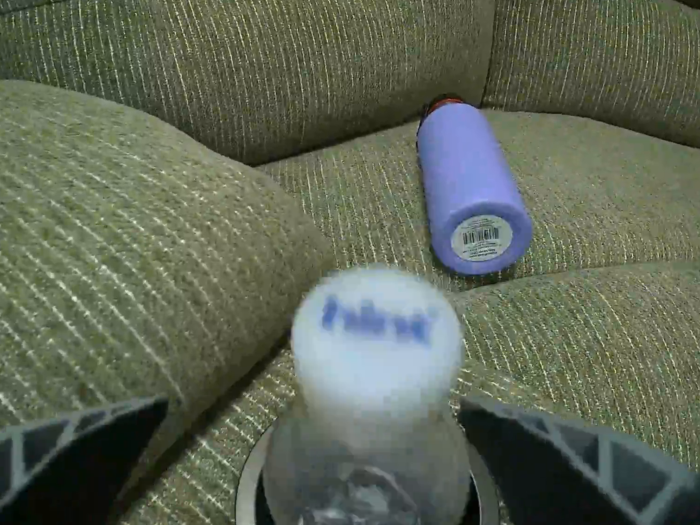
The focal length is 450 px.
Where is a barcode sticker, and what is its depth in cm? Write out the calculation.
Pixel: (483, 238)
Endpoints: (452, 238), (512, 238)
Size in the image = 512 - 452 = 60 px
Real size ~ 4.5 cm
Depth = focal length * real size / size in the image = 450 * 4.5 / 60 = 33.8 cm
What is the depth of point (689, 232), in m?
0.397
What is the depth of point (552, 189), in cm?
43.4
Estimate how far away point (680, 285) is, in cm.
34.2
